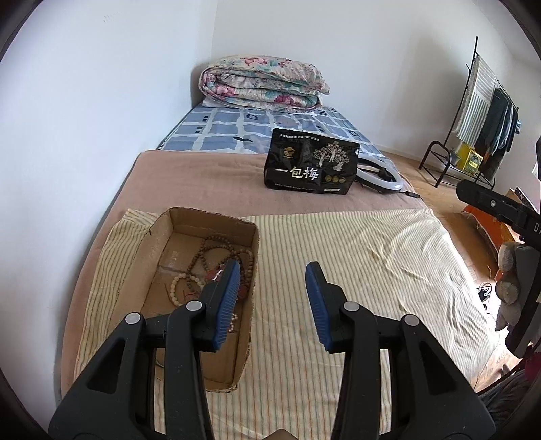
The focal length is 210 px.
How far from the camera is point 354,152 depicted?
0.500 metres

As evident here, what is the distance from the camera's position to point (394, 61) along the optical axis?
1.210 m

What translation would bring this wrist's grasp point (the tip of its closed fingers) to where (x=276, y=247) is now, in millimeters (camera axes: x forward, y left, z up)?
(260, -9, -28)

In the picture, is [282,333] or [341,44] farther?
[341,44]

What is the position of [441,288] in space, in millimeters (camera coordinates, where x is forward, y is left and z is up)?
(350, -408, -180)

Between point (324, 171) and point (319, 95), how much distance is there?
81.4 centimetres

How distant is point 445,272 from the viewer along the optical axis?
1.283 feet

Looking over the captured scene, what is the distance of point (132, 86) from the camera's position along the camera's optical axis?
395mm

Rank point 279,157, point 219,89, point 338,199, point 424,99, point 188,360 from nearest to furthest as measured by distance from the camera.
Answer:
1. point 188,360
2. point 279,157
3. point 338,199
4. point 219,89
5. point 424,99

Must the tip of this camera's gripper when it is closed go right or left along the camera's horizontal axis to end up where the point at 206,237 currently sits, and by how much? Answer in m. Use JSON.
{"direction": "left", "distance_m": 0.114}

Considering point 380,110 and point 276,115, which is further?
point 380,110

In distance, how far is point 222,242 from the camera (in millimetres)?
368

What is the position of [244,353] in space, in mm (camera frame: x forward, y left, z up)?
(200, 31, -160)

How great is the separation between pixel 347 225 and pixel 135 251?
0.452m

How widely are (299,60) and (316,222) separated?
56.89 inches

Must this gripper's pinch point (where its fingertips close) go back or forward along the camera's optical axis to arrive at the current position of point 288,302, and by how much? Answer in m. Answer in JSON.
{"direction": "forward", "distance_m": 0.180}

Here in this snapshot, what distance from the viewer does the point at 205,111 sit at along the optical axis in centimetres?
99.0

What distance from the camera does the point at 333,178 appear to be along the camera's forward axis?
51.9cm

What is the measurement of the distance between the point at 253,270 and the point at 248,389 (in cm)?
17.9

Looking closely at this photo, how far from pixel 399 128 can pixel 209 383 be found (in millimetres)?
2284

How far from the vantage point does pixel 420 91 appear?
1.374 metres

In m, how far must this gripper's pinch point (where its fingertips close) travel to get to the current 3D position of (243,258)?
0.228

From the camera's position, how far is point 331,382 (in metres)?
0.218

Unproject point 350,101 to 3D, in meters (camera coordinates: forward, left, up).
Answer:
(1.515, -0.681, 0.964)

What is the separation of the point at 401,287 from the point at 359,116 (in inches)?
67.14

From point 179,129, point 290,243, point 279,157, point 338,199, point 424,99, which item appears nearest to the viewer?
point 290,243

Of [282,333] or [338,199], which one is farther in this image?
[338,199]
